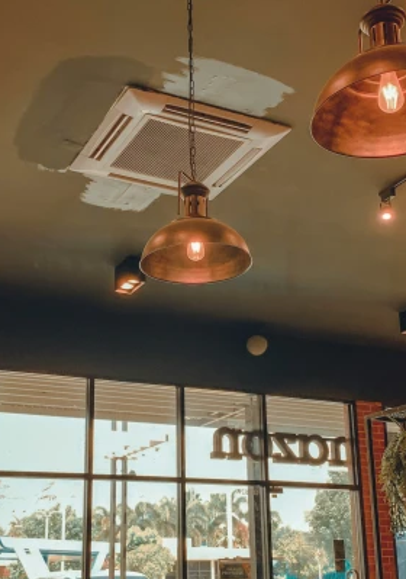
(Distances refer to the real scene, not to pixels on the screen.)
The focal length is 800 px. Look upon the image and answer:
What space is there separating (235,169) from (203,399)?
347 cm

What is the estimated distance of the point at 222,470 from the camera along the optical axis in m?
7.54

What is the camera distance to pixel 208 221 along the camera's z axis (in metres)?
3.13

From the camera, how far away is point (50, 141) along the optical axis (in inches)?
183

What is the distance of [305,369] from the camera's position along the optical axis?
8.25 metres

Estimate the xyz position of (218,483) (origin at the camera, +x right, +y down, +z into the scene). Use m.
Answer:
(0.14, 1.85, 7.47)

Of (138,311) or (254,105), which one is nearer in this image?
(254,105)

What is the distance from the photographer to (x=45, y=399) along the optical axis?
7.08 metres

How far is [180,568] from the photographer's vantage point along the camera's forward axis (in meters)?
7.04

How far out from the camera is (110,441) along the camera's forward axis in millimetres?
7164

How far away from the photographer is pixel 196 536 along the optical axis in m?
7.21

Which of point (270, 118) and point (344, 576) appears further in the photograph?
point (344, 576)

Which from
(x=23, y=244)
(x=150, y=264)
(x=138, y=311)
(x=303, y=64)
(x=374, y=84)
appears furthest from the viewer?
(x=138, y=311)

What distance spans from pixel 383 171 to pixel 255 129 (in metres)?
1.03

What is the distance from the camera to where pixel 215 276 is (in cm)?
335

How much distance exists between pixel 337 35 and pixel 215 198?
1657 millimetres

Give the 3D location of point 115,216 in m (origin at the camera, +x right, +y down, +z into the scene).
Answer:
(-0.60, -0.49, 5.57)

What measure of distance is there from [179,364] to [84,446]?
122 cm

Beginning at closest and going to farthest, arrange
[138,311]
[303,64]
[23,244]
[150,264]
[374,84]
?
[374,84], [150,264], [303,64], [23,244], [138,311]

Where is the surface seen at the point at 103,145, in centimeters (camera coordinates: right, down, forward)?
(-55, -79, 455)

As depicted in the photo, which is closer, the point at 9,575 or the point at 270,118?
the point at 270,118

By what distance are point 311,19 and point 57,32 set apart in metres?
1.16

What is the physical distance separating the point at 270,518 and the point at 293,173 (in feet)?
12.8
